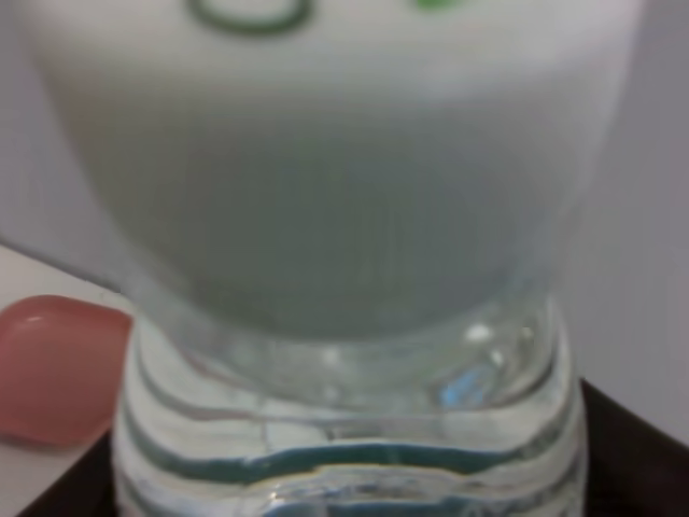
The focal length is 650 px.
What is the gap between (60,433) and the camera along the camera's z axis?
1.684 feet

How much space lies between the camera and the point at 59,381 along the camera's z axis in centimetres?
55.0

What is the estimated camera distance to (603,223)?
1.419 feet

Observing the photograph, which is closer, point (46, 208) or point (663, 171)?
point (663, 171)

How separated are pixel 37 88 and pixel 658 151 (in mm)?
415

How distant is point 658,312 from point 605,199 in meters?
0.10

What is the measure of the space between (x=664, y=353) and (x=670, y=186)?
15.0cm

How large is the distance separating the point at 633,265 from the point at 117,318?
43.7cm

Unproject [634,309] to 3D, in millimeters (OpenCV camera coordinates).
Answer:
(210, 34, 471)

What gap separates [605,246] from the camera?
1.454 ft

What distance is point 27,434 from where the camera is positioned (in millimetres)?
506

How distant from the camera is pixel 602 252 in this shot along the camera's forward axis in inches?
17.61

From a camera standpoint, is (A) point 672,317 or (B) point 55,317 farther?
(B) point 55,317

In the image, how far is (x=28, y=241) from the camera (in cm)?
59.9

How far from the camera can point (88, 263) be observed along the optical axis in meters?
0.59

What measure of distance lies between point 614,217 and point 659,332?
0.11 meters

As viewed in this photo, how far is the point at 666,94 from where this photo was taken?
37.1cm

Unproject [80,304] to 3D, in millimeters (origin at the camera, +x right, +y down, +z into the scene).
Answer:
(-241, 38, 602)

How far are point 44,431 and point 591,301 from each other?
42.8cm

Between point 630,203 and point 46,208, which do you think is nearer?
point 630,203

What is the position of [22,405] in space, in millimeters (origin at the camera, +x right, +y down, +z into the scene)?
(-256, 114, 524)
